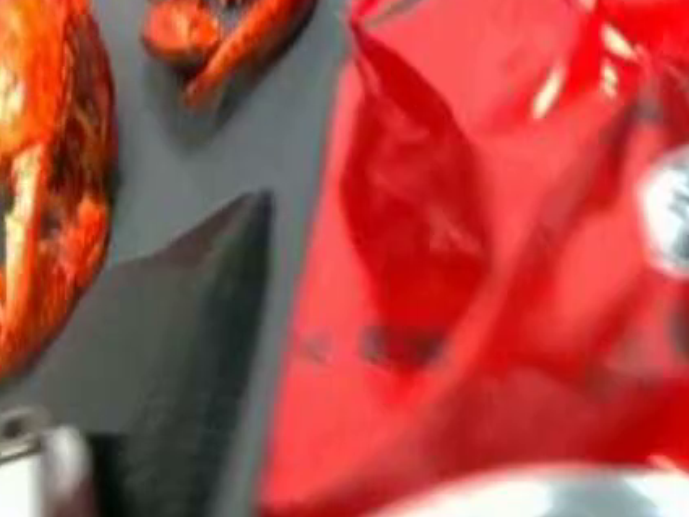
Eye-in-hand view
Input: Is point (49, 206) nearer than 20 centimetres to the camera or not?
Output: yes
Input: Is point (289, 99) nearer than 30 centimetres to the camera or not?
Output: yes
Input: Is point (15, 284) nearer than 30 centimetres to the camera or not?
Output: yes
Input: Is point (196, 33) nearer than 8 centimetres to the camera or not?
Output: no
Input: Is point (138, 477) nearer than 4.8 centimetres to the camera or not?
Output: no
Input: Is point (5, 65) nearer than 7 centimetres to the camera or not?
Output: no
